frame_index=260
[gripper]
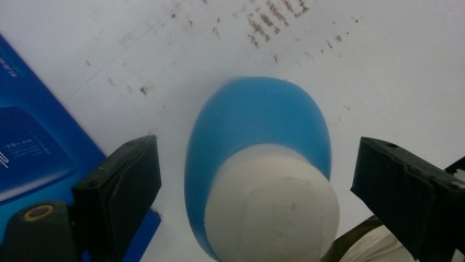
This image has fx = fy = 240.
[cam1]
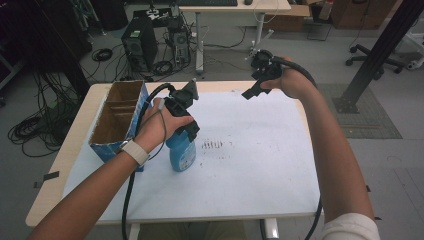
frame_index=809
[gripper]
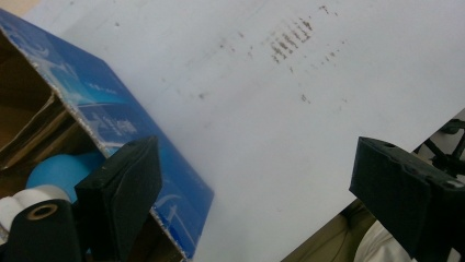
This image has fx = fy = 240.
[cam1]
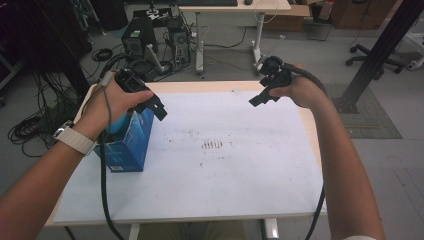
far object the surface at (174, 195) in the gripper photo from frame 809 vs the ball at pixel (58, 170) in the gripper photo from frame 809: surface at (174, 195) in the gripper photo from frame 809
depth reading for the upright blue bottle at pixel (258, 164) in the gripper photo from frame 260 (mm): 47
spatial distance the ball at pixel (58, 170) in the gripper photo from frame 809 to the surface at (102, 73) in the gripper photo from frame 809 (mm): 149
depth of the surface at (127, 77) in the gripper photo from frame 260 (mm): 231
